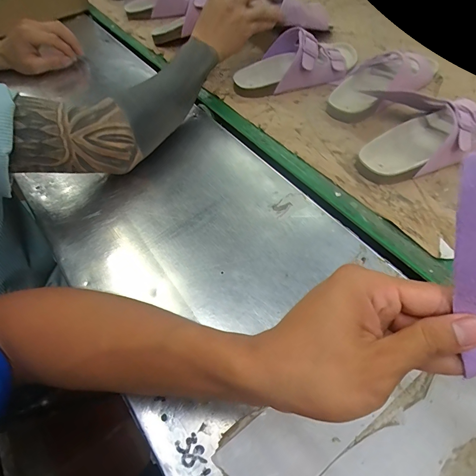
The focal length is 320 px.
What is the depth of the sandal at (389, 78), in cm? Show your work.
Edge pixels: (327, 112), (430, 59)
Actual span ≈ 19.8 cm
Span in the image = sqrt((430 - 327)^2 + (112 - 59)^2) = 116 px
Depth = focal length * actual span / span in the image = 320 * 19.8 / 116 = 54.6 cm
